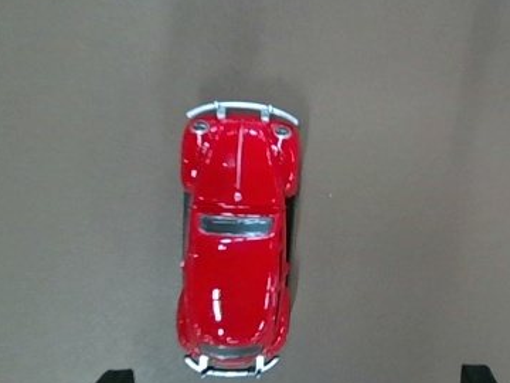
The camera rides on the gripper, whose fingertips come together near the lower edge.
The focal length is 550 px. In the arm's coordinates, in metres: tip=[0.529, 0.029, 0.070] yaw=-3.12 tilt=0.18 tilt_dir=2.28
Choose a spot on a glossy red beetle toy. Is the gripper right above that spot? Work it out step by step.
Glossy red beetle toy: pixel (235, 254)
Going straight down, the gripper lands at: (292, 279)
Gap right in the picture: about -0.021 m
Gap up in the picture: about 0.021 m
Picture right, in the arm's axes = (cos(yaw), sin(yaw)) = (cos(-3.12), sin(-3.12)) = (-1.000, -0.022)
Picture up, in the arm's axes = (-sin(yaw), cos(yaw)) = (0.022, -1.000)
Move = gap right * picture right + gap up * picture up = -0.021 * (-1.000, -0.022) + 0.021 * (0.022, -1.000) = (0.021, -0.021) m
Goal = tip + move = (0.529, 0.029) + (0.021, -0.021) = (0.550, 0.008) m
Length of the move = sqrt(0.021^2 + (-0.021)^2) = 0.030 m
Lined up (within 0.02 m)? 0.030 >= 0.02, so no
